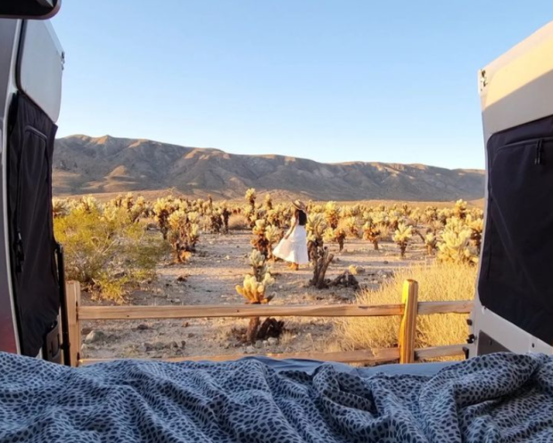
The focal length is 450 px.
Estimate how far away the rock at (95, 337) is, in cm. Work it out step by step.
Edge pixels: (84, 340), (105, 334)
Physical span ≈ 34.4 cm
Span in pixels = √((105 − 84)² + (340 − 334)²) = 22 px
Depth = focal length × physical span ÷ span in pixels = 450 × 34.4 ÷ 22 = 703.6 cm
